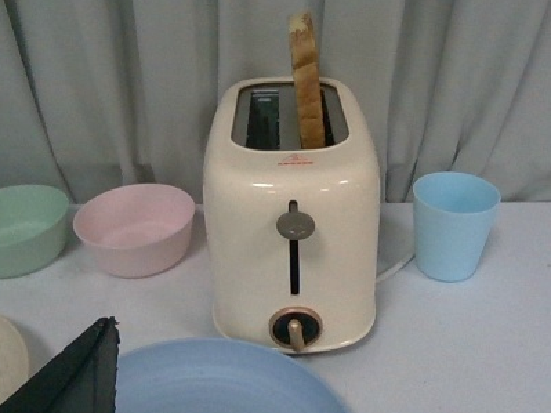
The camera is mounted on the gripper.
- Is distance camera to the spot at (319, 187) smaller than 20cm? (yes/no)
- No
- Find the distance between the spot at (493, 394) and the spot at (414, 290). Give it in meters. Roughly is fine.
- 0.12m
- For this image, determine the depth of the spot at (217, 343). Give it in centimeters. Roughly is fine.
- 42cm
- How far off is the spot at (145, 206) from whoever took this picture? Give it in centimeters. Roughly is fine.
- 60cm
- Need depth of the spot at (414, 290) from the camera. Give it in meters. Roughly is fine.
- 0.51m
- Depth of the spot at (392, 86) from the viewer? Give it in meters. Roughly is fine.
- 0.54m
